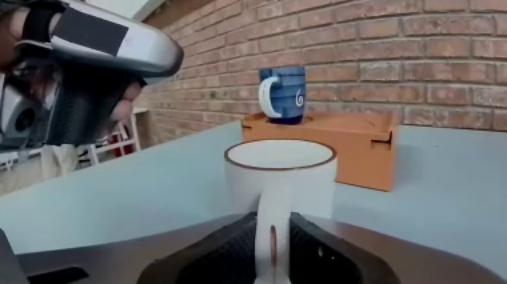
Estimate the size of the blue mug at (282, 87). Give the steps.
True size ≈ 8.6 cm
Edge pixels: (282, 67), (282, 123)
Apparent size = 123 - 67 = 56 px
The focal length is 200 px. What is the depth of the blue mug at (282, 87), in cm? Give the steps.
Depth = focal length * true size / apparent size = 200 * 8.6 / 56 = 30.7 cm
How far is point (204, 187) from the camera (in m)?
0.283
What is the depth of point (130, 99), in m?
0.136
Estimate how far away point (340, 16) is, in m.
0.531
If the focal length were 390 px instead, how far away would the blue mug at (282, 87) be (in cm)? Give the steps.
Depth = focal length * true size / apparent size = 390 * 8.6 / 56 = 59.9 cm
